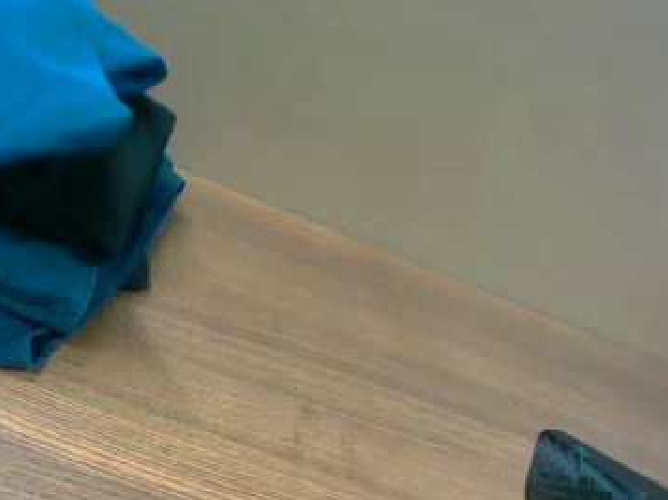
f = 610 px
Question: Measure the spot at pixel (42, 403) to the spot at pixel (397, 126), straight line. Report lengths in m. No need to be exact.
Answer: 0.41 metres

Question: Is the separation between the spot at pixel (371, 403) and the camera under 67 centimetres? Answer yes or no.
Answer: Yes

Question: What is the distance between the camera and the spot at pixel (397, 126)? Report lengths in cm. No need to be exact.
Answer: 59 centimetres

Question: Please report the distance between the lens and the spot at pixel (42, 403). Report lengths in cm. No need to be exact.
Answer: 29 centimetres

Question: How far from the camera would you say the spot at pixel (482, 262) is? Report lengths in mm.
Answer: 673 millimetres

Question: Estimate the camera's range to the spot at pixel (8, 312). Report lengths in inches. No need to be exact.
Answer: 12 inches

